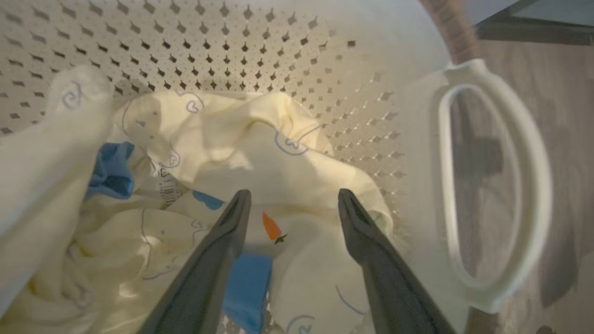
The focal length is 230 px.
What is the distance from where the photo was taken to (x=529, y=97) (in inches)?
15.78
